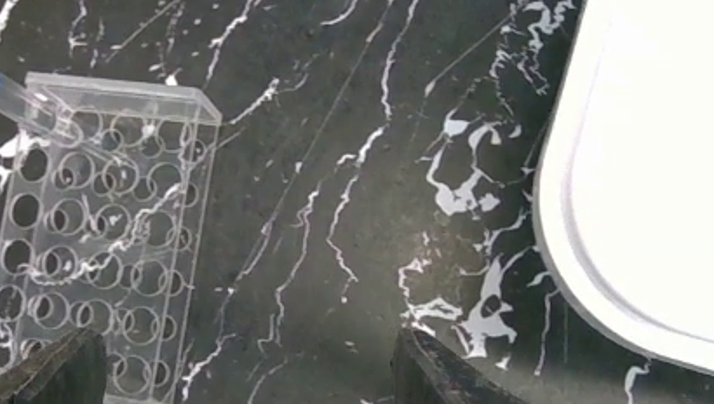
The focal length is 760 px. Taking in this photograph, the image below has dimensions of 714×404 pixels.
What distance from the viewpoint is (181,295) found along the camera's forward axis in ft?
1.032

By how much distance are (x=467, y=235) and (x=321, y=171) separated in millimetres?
66

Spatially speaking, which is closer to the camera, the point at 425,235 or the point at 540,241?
the point at 540,241

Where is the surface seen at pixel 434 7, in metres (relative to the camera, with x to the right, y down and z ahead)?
(0.031, -0.081, 0.327)

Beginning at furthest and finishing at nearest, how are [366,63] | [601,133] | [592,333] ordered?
1. [366,63]
2. [592,333]
3. [601,133]

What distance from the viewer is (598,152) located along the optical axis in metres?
0.157

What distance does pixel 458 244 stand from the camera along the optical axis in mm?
309

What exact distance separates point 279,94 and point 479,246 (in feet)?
0.347

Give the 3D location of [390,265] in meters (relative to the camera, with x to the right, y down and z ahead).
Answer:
(0.013, 0.026, 0.309)

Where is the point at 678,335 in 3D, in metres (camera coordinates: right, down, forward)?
(0.062, 0.026, 0.152)

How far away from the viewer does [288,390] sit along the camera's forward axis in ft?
0.997

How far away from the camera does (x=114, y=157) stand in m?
0.327

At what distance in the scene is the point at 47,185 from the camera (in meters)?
0.328

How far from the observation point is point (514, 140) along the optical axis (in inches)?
12.37

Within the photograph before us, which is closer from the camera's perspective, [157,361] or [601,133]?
[601,133]

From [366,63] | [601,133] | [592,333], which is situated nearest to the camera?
[601,133]

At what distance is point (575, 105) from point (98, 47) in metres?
0.244

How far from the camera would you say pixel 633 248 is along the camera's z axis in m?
0.152

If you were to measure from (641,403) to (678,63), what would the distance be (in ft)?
0.575

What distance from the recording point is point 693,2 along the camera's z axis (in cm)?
15.9

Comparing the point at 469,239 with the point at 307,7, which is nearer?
the point at 469,239

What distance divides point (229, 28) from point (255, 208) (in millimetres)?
81

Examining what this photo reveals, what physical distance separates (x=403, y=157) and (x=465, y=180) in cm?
2.7
